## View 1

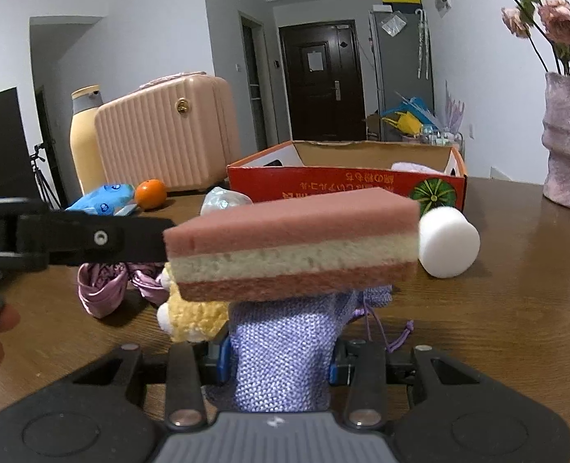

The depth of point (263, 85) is 3871 mm.
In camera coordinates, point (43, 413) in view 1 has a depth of 41 mm.
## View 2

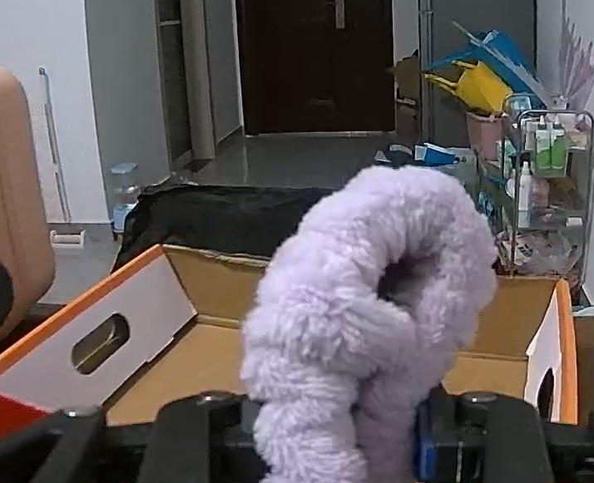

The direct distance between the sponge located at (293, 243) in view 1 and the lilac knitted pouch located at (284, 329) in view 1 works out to 32 mm.
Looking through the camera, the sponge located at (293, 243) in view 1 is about 92 mm away.
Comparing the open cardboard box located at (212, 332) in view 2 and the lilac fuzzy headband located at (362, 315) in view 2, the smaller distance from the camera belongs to the lilac fuzzy headband.
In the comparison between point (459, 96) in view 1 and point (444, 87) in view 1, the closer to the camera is point (459, 96) in view 1.
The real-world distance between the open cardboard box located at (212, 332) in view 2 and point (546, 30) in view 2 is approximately 2399 mm.
